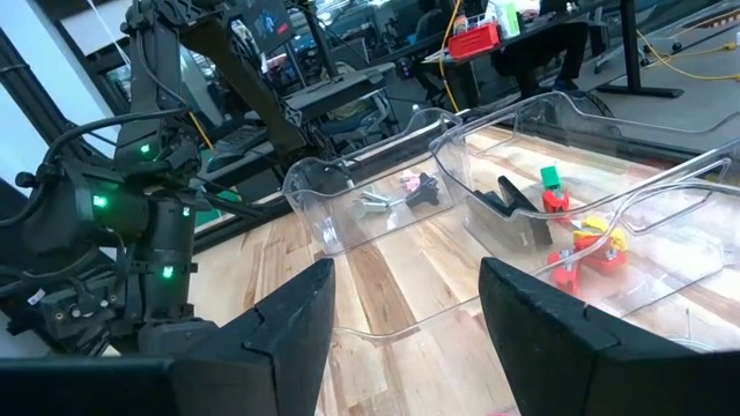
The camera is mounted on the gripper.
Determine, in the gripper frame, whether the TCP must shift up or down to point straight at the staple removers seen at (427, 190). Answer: down
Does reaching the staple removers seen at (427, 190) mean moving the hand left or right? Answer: right
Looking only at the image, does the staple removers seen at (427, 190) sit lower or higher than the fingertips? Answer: higher
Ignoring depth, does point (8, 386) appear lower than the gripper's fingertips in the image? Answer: yes
